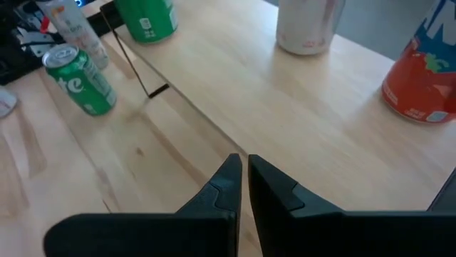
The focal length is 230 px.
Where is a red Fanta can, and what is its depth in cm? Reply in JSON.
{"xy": [418, 88], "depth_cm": 18.2}
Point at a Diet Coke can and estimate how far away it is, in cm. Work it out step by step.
Pixel: (309, 17)
Edge pixels: (277, 27), (335, 27)
Size in pixels = 335 - 277 = 58 px
Real size ≈ 6.1 cm
Distance from the camera = focal length · real size / size in pixels = 230 · 6.1 / 58 = 24.2 cm
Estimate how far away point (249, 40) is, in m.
0.294
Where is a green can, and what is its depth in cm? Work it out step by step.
Pixel: (70, 66)
Edge pixels: (66, 92), (94, 65)
Size in pixels = √((94 - 66)² + (92 - 65)²) = 39 px
Real size ≈ 6.2 cm
Distance from the camera = focal length · real size / size in pixels = 230 · 6.2 / 39 = 36.6 cm
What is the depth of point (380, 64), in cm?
25.2
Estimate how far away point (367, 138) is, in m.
0.204
